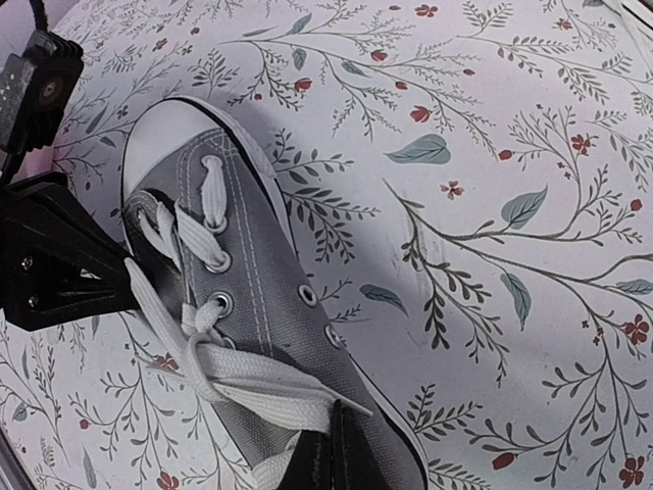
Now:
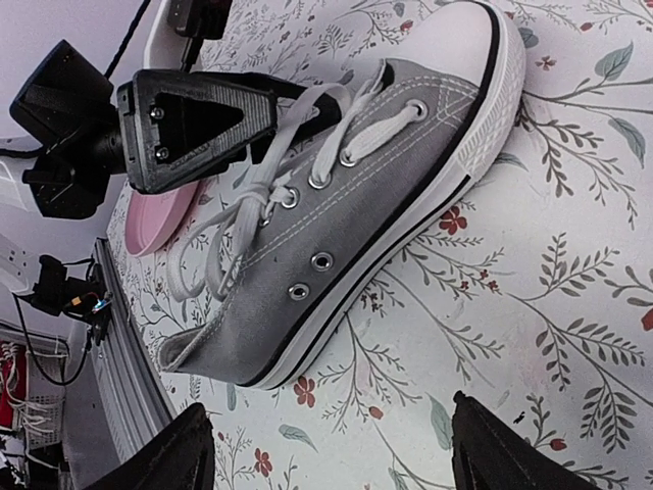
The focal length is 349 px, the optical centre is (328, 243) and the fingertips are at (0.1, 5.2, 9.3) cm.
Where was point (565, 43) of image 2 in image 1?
[477, 169]
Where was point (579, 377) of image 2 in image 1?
out of view
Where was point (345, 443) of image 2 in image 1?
out of view
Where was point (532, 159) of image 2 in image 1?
[413, 303]
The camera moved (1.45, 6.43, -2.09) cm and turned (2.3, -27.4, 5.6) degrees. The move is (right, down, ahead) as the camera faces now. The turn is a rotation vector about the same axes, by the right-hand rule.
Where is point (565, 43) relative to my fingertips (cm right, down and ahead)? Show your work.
In image 1: (477, 169)
Lens distortion: too large to triangulate
Depth by eye ≈ 13.5 cm
Right of the camera ≈ 12.7 cm
Down from the camera ≈ -10.7 cm
From the fingertips = (right, down, depth) − fingertips = (12.7, -10.7, 13.5) − (0.1, 5.2, 9.3) = (12.6, -15.9, 4.2) cm
Would closing now pinch that exact spot? no
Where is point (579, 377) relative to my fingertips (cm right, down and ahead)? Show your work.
In image 1: out of view, so can't triangulate
Depth by eye ≈ 10.2 cm
Right of the camera ≈ 9.6 cm
Down from the camera ≈ 5.1 cm
From the fingertips = (right, down, depth) − fingertips = (9.6, 5.1, 10.2) − (0.1, 5.2, 9.3) = (9.5, -0.1, 0.9) cm
Would closing now pinch that exact spot? no
